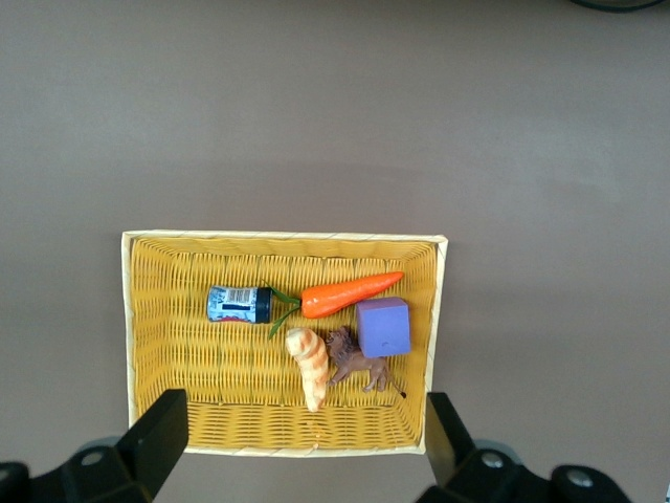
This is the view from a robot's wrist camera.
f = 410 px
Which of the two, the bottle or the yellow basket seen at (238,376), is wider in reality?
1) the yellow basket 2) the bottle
1)
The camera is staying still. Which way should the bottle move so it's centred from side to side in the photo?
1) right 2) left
1)
